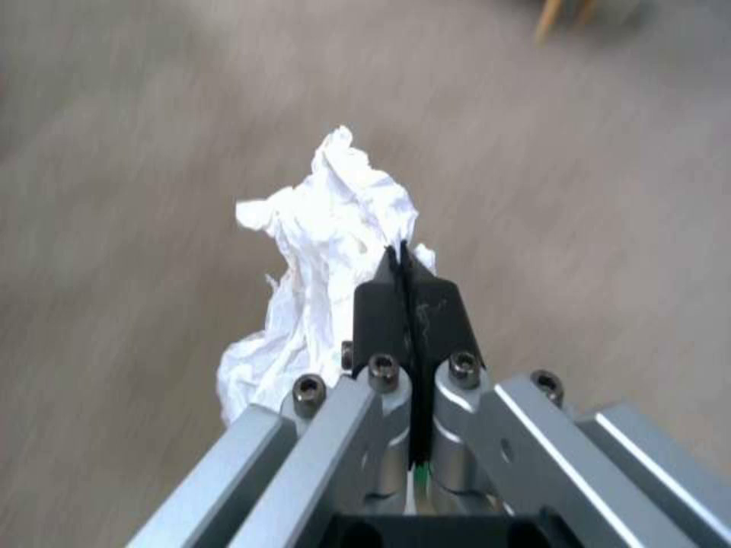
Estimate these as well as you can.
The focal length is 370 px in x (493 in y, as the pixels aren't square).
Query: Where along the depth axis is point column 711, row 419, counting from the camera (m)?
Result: ~0.477 m
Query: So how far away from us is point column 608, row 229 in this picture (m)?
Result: ~0.673 m
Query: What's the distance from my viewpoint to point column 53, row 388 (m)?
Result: ~0.418 m
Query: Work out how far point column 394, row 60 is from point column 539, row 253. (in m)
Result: ~0.582 m
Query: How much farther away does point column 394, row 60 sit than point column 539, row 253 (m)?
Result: ~0.363 m
